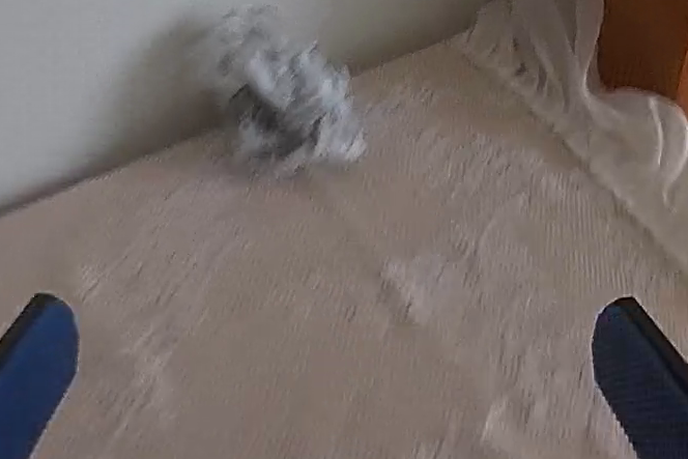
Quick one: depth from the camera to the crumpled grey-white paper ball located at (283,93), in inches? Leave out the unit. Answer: 9.9
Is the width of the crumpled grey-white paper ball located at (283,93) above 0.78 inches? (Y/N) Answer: Y.
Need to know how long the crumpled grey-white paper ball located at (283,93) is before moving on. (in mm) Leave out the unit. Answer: 69
